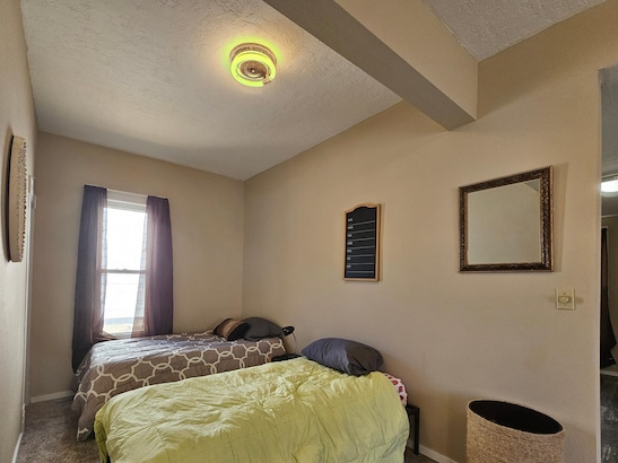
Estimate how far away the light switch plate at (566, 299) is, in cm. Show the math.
Opposite edges: (565, 289), (565, 310)
Physical span ≈ 11.1 cm
Apparent span = 310 - 289 = 21 px
Focal length ≈ 310 px
Distance = focal length × physical span / apparent span = 310 × 11.1 / 21 = 163.9 cm
